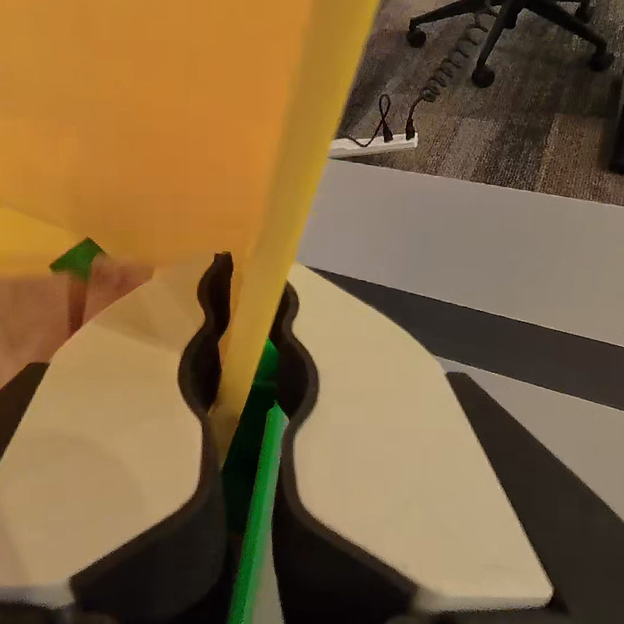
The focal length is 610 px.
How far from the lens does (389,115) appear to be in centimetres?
198.1

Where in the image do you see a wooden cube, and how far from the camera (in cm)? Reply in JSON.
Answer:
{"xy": [3, 337], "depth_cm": 16.6}

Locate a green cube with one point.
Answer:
(77, 259)

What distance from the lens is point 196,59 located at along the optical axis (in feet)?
0.461

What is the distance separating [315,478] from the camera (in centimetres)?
7.6

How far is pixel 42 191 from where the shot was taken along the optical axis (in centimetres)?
20.0

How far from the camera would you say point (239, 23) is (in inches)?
5.12

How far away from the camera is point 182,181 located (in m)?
0.170

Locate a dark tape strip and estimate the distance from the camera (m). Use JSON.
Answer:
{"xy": [622, 385], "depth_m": 0.363}
